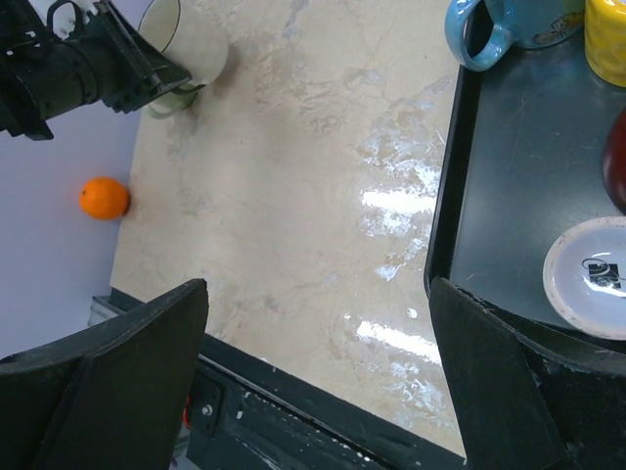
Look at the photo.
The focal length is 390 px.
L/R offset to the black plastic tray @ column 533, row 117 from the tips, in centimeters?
right by 18.0 centimeters
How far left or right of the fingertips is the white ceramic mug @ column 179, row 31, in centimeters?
left by 16.9 centimeters
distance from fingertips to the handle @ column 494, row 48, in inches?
about 11.4 inches
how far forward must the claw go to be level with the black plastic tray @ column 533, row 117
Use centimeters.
about 20.3 centimeters
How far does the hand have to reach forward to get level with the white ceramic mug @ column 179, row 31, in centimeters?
about 40.2 centimeters
